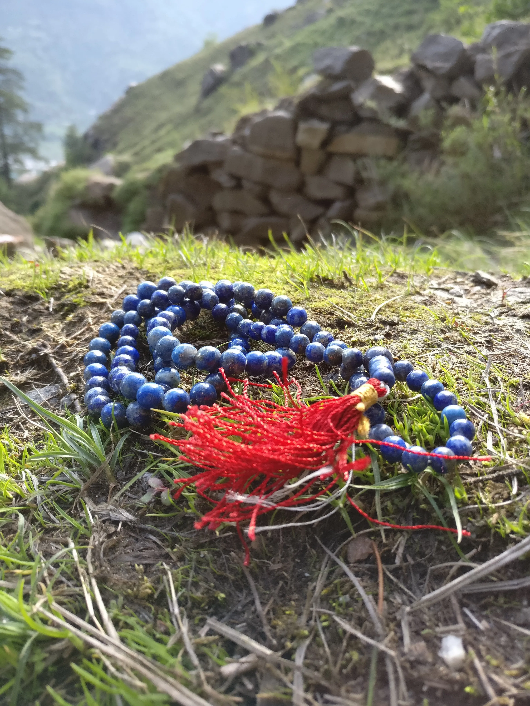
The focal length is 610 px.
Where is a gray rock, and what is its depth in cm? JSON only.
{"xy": [262, 169], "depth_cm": 289.2}
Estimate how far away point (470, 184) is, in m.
2.075
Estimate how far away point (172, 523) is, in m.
0.593
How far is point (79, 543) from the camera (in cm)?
58.1
